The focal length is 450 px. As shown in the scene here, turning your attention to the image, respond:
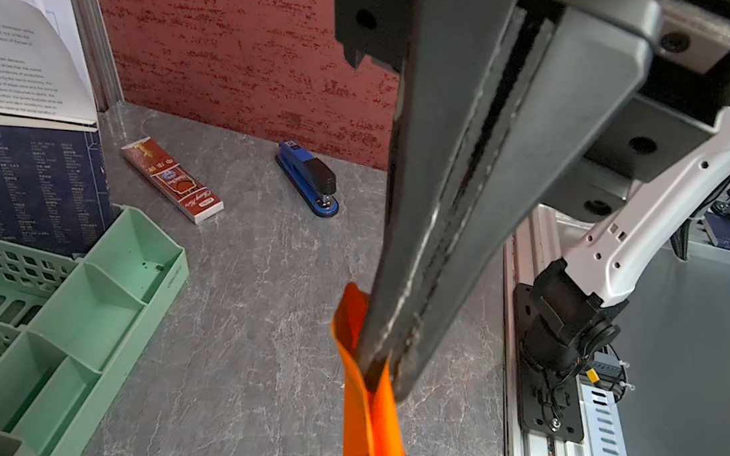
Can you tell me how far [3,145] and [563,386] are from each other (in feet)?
2.133

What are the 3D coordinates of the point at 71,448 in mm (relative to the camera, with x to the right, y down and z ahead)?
(-267, 188, 423)

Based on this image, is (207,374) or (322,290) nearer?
(207,374)

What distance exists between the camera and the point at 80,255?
1.757 feet

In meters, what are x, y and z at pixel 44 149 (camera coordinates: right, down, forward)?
(-0.326, -0.075, 0.471)

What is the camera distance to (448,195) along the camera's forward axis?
0.092 metres

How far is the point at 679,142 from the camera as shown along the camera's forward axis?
0.113 meters

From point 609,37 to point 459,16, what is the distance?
2.9 cm

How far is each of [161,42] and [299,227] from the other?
387 millimetres

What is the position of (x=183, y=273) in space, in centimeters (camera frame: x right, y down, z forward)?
(-22.7, 5.3, 57.6)

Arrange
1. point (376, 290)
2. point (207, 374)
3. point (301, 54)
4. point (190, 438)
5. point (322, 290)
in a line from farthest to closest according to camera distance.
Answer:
point (301, 54)
point (322, 290)
point (207, 374)
point (190, 438)
point (376, 290)

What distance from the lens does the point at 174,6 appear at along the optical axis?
71.7cm

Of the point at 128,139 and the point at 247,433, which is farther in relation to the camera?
the point at 128,139

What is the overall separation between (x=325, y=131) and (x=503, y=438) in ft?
1.767

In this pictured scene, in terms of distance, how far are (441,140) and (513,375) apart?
51.8 centimetres

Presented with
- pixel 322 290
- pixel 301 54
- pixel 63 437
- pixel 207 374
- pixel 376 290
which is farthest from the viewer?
pixel 301 54

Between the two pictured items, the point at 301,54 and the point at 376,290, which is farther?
the point at 301,54

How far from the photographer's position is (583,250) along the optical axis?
466mm

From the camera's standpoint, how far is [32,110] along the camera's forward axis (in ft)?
1.550

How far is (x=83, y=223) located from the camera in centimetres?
52.0

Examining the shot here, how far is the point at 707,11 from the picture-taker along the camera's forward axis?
95 mm

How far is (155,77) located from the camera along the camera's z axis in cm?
80.9

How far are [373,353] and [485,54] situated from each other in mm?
61
